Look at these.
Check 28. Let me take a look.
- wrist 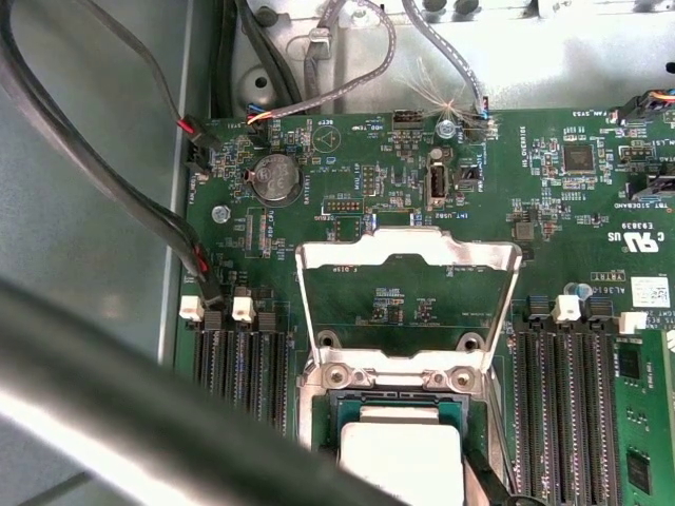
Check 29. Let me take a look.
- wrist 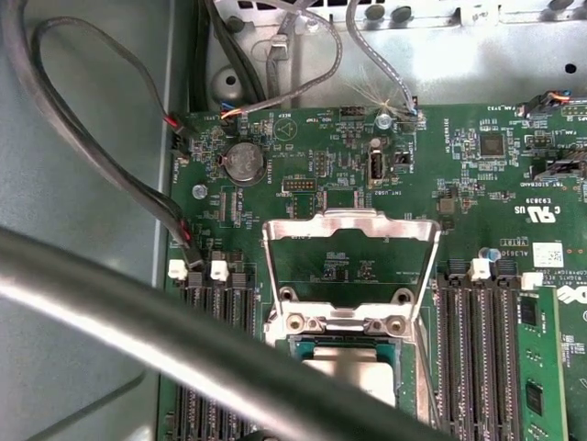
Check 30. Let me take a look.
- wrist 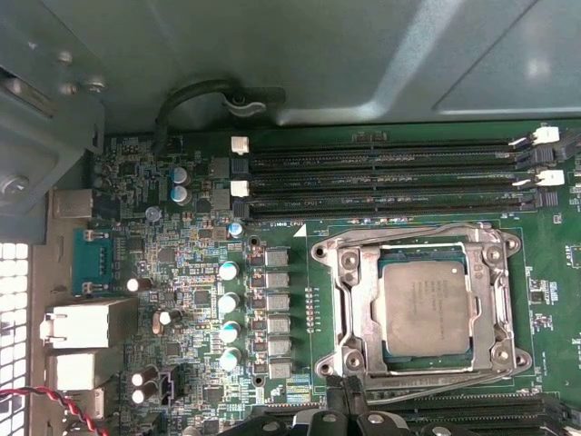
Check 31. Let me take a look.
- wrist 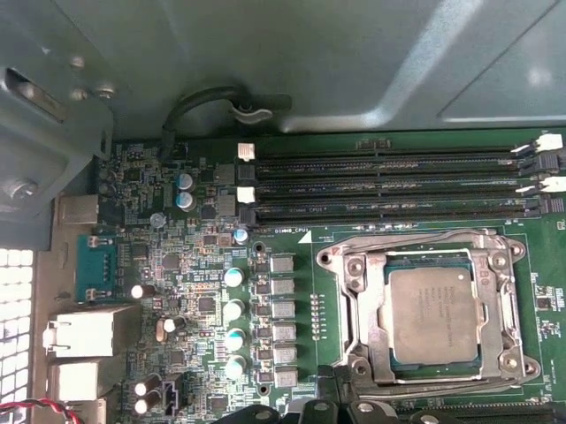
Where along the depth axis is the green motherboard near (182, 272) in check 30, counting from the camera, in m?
Around 0.175 m
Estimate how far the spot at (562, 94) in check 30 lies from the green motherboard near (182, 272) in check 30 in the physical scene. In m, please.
Around 0.195 m
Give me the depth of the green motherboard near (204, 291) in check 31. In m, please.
Around 0.169 m
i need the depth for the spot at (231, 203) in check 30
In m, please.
Around 0.177 m
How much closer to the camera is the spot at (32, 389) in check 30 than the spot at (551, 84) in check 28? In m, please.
0.074 m
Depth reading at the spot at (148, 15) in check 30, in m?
Around 0.102 m
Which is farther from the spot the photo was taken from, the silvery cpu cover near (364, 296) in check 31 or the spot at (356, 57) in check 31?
The silvery cpu cover near (364, 296) in check 31
